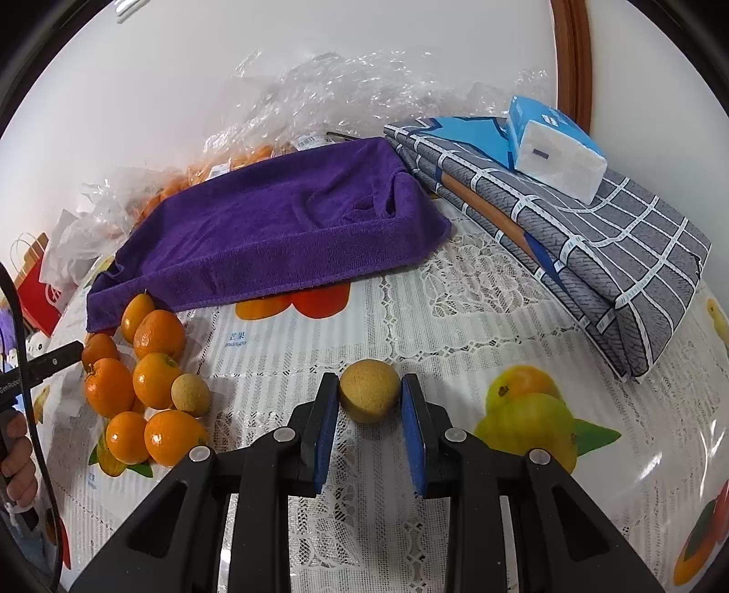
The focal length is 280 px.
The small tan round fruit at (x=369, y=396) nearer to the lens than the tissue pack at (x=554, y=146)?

yes

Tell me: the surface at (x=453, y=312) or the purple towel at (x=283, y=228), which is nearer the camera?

the surface at (x=453, y=312)

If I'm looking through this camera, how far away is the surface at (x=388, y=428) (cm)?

11.7 cm

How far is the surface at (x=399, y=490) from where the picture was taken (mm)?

96 mm

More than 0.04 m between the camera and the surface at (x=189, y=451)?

yes

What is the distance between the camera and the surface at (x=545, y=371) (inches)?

4.7 in

